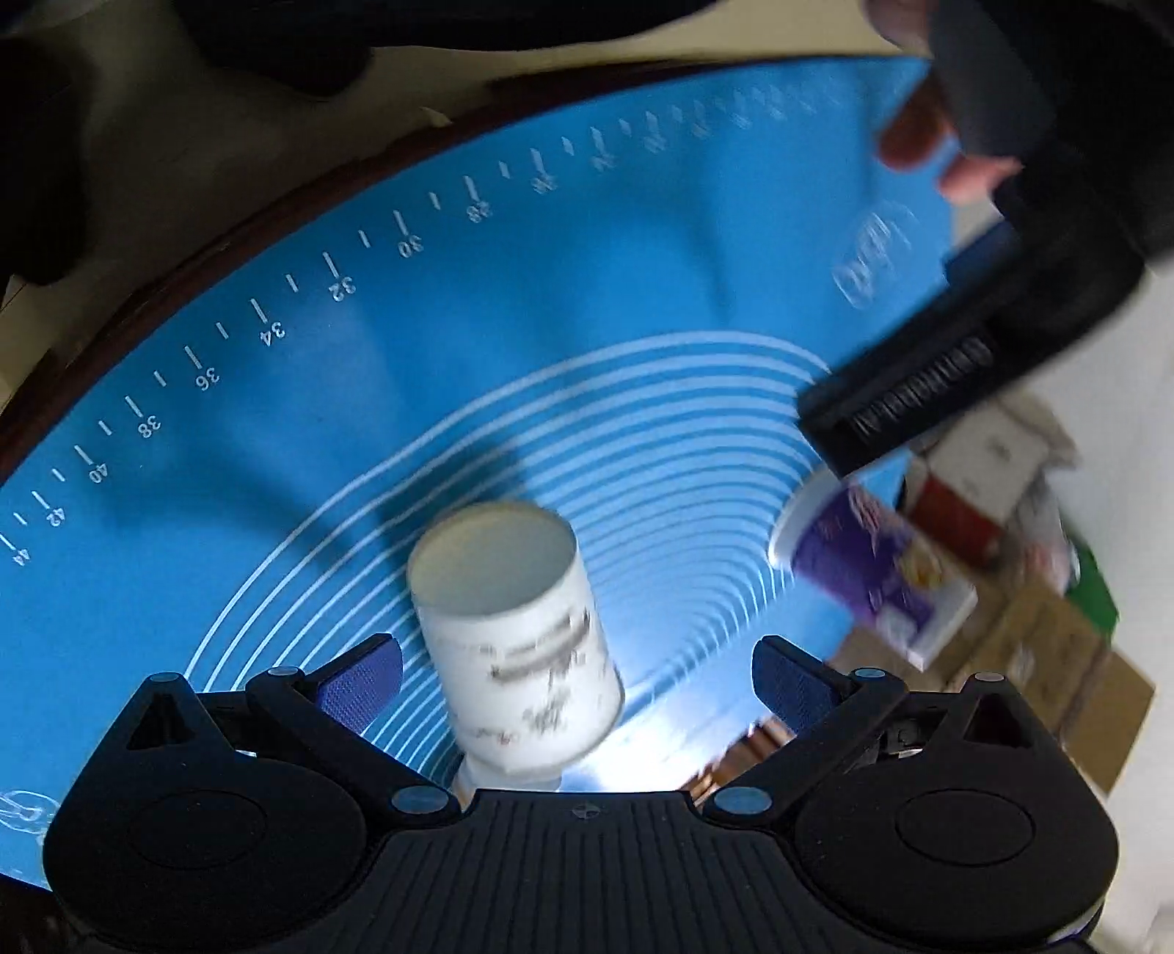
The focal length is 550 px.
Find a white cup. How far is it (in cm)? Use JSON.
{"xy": [499, 588], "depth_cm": 14.6}
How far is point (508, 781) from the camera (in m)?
0.18
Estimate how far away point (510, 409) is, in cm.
16.4
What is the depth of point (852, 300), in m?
0.23
